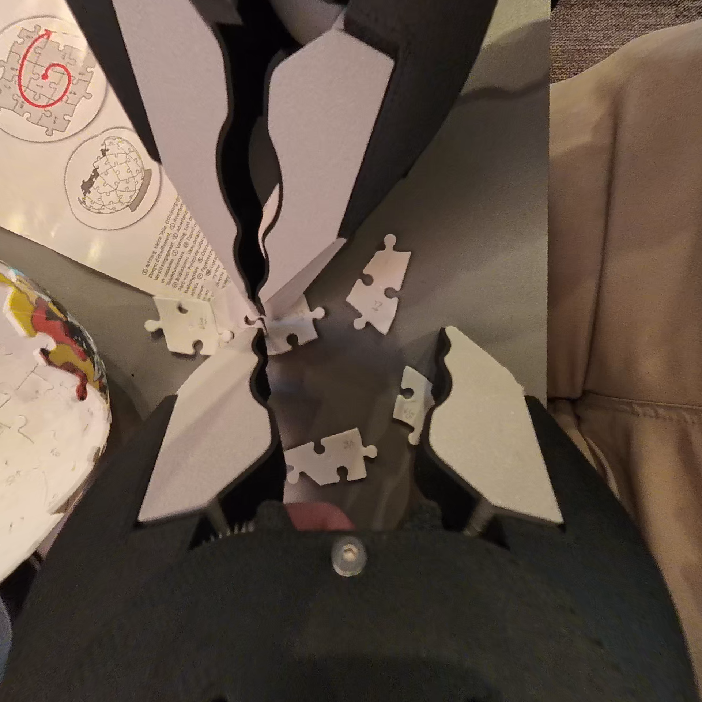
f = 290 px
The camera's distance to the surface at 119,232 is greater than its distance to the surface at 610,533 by 0.091 m.
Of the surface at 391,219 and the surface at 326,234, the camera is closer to the surface at 326,234.
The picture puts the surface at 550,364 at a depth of 0.195 m.
